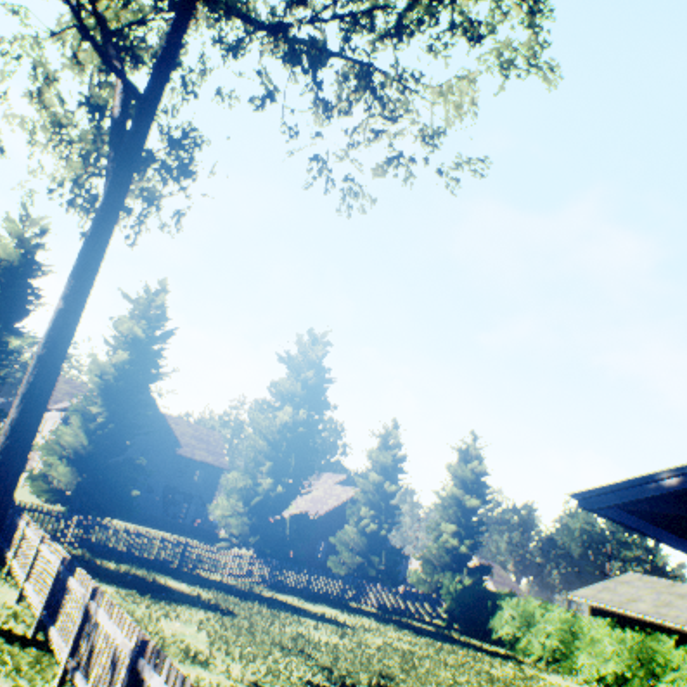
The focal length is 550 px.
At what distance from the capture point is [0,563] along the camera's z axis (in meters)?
15.0

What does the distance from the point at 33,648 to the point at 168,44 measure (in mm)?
12006

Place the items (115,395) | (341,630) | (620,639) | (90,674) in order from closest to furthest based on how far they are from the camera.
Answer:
(90,674), (341,630), (115,395), (620,639)

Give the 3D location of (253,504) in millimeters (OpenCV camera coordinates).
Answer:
(-4705, 8211, 28112)

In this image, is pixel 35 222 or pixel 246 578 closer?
pixel 35 222

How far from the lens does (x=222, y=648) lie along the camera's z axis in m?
12.9

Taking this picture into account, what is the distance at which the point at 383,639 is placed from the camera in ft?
70.4

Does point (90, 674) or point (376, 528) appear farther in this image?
point (376, 528)

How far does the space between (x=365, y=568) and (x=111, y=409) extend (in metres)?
17.0

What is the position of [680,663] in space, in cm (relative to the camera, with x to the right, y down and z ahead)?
(1396, 1336, 2423)

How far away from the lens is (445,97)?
16616 mm

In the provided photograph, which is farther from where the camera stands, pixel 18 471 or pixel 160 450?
pixel 160 450

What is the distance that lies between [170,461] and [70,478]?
27.8m

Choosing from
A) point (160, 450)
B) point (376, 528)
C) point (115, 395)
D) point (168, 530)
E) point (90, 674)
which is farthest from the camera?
point (160, 450)

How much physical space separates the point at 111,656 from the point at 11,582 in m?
8.56

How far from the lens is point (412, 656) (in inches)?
756

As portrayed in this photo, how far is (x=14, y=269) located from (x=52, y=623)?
16.7 m

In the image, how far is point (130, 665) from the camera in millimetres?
6292

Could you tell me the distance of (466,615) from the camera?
3231 centimetres

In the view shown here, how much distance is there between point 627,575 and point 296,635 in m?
25.6

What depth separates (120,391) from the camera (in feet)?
81.4

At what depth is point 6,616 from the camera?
411 inches

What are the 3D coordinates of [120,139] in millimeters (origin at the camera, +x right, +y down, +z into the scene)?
(-5298, -4808, 12669)
